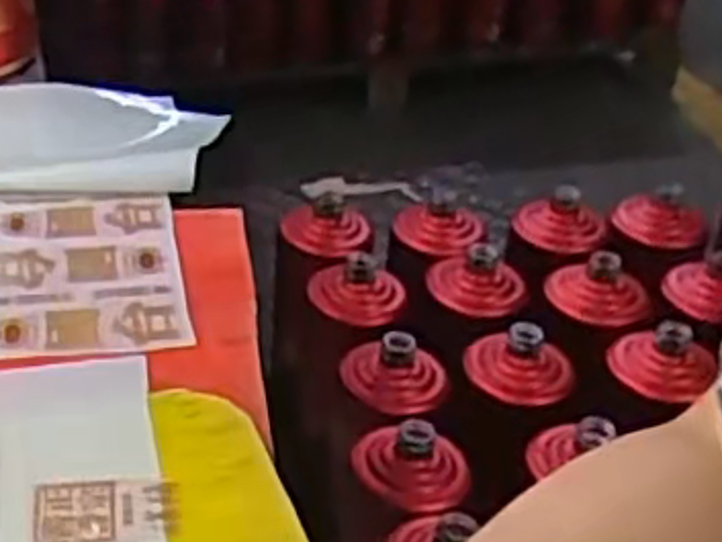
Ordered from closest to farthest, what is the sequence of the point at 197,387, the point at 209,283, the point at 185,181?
the point at 197,387, the point at 209,283, the point at 185,181

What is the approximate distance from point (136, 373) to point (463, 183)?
64.07 inches

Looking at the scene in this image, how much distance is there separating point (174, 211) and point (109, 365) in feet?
0.424

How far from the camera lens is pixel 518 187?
7.373 feet

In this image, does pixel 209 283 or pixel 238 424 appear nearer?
pixel 238 424

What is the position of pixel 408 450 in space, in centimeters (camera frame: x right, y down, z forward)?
(3.1, 12.4, 85.2)

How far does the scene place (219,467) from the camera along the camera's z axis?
484 millimetres

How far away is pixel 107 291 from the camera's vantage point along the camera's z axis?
1.925 feet

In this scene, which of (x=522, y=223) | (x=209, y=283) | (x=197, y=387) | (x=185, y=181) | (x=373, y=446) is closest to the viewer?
(x=197, y=387)

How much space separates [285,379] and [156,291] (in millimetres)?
554

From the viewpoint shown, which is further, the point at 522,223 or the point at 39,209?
the point at 522,223

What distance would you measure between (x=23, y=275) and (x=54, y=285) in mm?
19

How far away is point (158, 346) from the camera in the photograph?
0.553 metres

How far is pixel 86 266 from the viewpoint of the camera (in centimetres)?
60.3

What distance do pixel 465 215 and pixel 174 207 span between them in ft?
1.643

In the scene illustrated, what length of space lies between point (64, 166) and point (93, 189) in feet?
0.085

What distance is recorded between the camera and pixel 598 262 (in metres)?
1.060

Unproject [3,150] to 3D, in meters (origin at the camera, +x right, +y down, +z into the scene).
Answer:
(-0.209, -0.071, 0.689)

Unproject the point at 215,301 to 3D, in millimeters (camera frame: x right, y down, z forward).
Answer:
(-70, 15, 585)

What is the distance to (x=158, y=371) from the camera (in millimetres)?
538

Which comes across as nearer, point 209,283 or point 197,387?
point 197,387

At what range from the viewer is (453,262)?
1069 millimetres

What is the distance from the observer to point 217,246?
62.6cm
